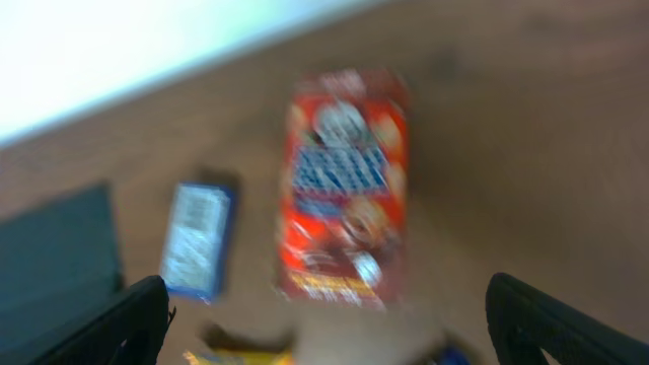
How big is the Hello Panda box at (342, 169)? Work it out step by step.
Real size: about 14.3 cm
Edges: (340, 301), (345, 70)
Size in the image = sqrt((345 - 340)^2 + (301 - 70)^2) = 231 px
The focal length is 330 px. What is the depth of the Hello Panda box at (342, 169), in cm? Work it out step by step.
Depth = focal length * real size / size in the image = 330 * 14.3 / 231 = 20.4 cm
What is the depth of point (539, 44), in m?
0.238
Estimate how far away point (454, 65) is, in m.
0.246
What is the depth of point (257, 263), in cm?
23.8
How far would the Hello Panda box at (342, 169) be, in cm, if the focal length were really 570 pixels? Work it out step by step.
Depth = focal length * real size / size in the image = 570 * 14.3 / 231 = 35.3 cm
